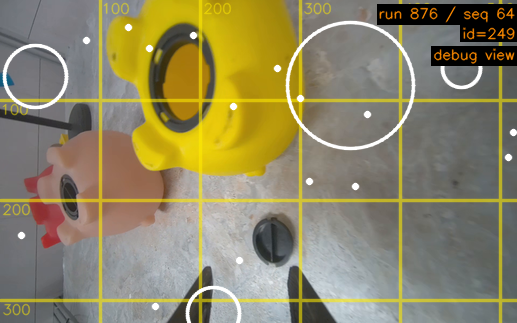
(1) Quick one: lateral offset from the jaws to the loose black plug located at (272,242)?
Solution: 0.7 inches to the right
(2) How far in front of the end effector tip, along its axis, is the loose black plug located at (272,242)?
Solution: about 2.0 inches
